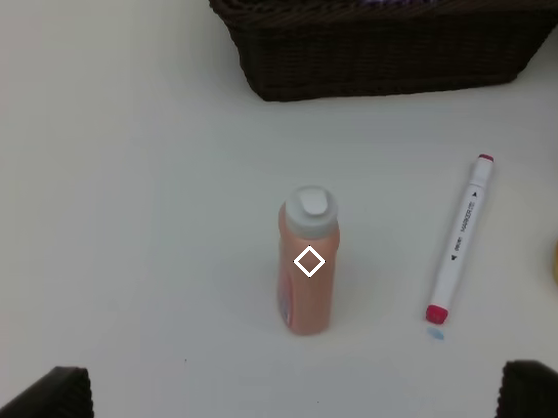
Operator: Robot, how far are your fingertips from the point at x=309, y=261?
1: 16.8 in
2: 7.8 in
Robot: 2
